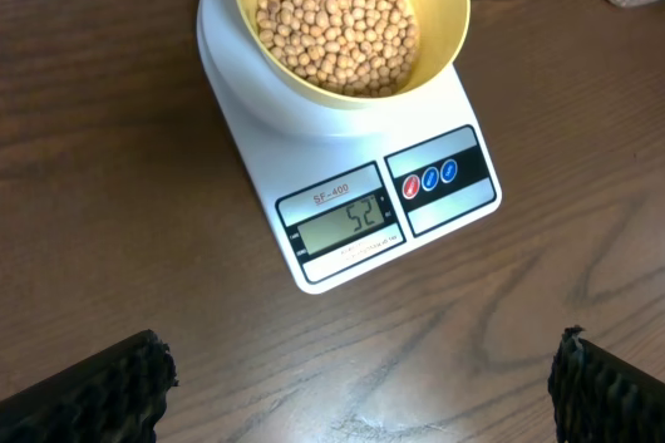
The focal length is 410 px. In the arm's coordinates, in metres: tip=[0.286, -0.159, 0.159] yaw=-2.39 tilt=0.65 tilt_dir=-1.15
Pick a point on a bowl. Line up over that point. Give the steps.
Bowl: pixel (434, 59)
Spot straight below the gripper: (299, 310)
Offset right in the picture: about 0.064 m
Offset up in the picture: about 0.140 m
Picture right, in the arm's axes = (cos(yaw), sin(yaw)) = (cos(-2.39), sin(-2.39)) = (-0.731, -0.683)
Picture up, in the arm's axes = (-sin(yaw), cos(yaw)) = (0.683, -0.731)
Move = offset right * picture right + offset up * picture up = 0.064 * (-0.731, -0.683) + 0.140 * (0.683, -0.731) = (0.049, -0.146) m
New position = tip + move = (0.286, -0.159) + (0.049, -0.146) = (0.335, -0.305) m
Length of the move = sqrt(0.049^2 + (-0.146)^2) = 0.154 m
Lined up before moving (within 0.02 m)? 0.154 >= 0.02, so no
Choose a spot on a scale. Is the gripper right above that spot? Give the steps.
Scale: pixel (374, 178)
Spot straight below the gripper: (299, 310)
Offset right in the picture: about 0.042 m
Offset up in the picture: about 0.081 m
Picture right, in the arm's axes = (cos(yaw), sin(yaw)) = (cos(-2.39), sin(-2.39)) = (-0.731, -0.683)
Picture up, in the arm's axes = (-sin(yaw), cos(yaw)) = (0.683, -0.731)
Move = offset right * picture right + offset up * picture up = 0.042 * (-0.731, -0.683) + 0.081 * (0.683, -0.731) = (0.025, -0.088) m
New position = tip + move = (0.286, -0.159) + (0.025, -0.088) = (0.311, -0.247) m
Length of the move = sqrt(0.025^2 + (-0.088)^2) = 0.091 m
Lined up (within 0.02 m)? 0.091 >= 0.02, so no
